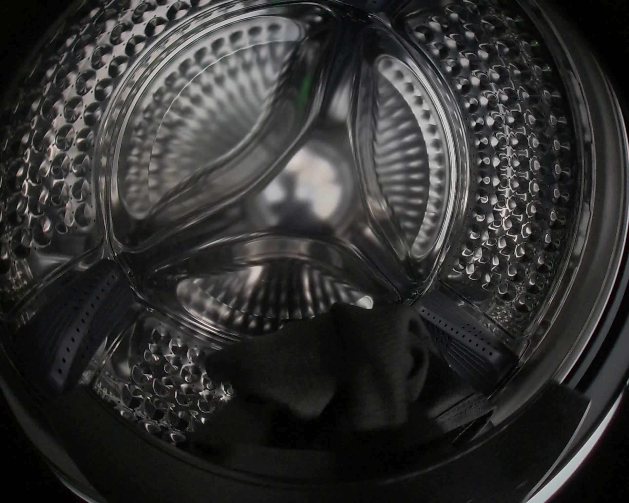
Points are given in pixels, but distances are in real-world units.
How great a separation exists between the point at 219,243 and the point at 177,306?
123 mm

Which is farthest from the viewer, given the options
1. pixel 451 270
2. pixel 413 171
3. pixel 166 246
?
pixel 451 270

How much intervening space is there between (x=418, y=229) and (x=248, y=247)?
23.4 cm

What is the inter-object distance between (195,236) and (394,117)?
0.251 metres

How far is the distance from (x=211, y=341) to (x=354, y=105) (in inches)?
13.01

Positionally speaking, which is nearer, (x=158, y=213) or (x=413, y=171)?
(x=158, y=213)

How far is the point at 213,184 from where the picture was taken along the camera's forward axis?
0.135 meters

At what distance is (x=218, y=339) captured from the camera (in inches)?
8.34

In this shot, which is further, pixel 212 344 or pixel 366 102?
pixel 212 344

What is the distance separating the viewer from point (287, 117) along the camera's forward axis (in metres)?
0.120

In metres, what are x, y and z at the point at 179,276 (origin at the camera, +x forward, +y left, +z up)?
(0.170, 0.162, -0.030)

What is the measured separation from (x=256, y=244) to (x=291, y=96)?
14.2 centimetres

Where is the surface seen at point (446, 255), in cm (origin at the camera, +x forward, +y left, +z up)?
(24.3, -22.3, -0.7)

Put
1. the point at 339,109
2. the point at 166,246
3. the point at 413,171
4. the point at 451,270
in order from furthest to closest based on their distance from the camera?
1. the point at 451,270
2. the point at 413,171
3. the point at 166,246
4. the point at 339,109

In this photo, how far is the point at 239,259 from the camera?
0.568 ft

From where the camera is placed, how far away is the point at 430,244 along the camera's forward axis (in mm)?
247

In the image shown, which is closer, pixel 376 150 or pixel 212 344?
pixel 376 150

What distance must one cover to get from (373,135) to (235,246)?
179 millimetres

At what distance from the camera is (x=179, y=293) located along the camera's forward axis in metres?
0.181

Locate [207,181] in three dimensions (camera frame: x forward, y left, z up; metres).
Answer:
(0.134, 0.098, 0.065)

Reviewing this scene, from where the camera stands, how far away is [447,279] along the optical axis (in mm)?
239

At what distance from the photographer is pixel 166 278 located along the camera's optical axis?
0.543 ft

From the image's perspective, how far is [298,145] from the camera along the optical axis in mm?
135
